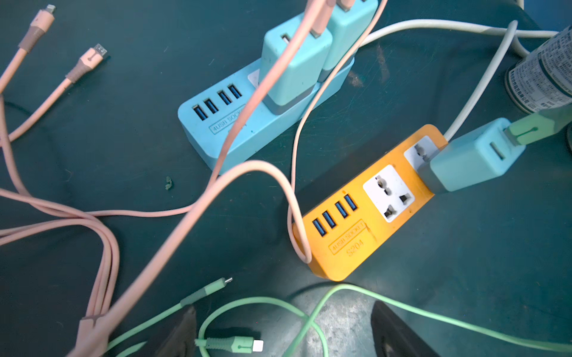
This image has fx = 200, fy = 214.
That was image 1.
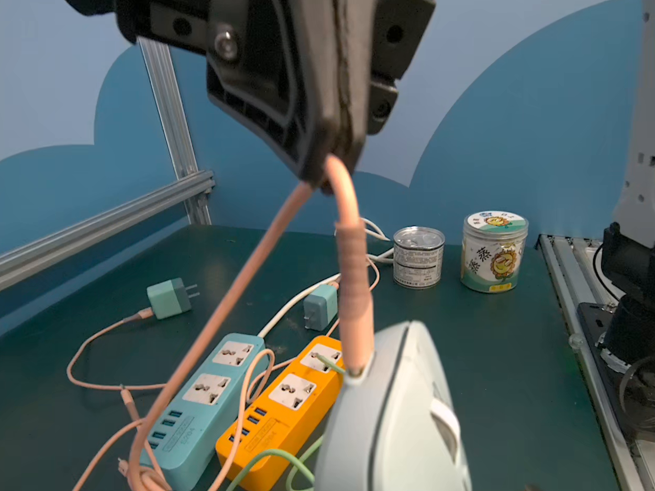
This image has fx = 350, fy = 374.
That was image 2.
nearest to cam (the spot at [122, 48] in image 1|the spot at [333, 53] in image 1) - the spot at [333, 53] in image 1
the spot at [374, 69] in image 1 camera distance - 22cm
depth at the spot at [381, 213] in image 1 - 15cm
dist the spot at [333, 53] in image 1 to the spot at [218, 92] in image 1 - 9cm
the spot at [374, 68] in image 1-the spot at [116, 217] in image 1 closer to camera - the spot at [116, 217] in image 1
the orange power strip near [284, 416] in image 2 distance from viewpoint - 28cm
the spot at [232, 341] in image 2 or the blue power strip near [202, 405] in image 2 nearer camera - the blue power strip near [202, 405] in image 2
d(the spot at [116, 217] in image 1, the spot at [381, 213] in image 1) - 20cm
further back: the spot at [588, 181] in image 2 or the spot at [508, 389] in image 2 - the spot at [588, 181] in image 2
